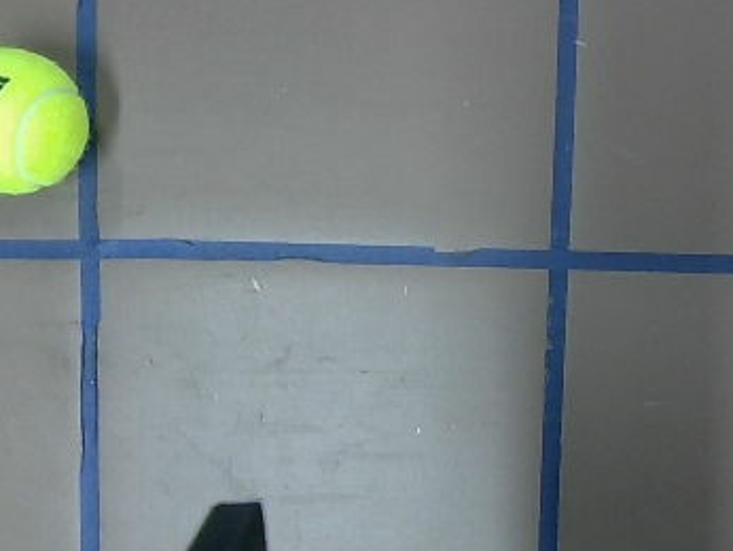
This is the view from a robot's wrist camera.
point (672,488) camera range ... 501 millimetres
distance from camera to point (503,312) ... 503 millimetres
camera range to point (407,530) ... 519 millimetres
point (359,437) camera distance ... 518 millimetres
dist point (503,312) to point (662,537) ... 145 millimetres
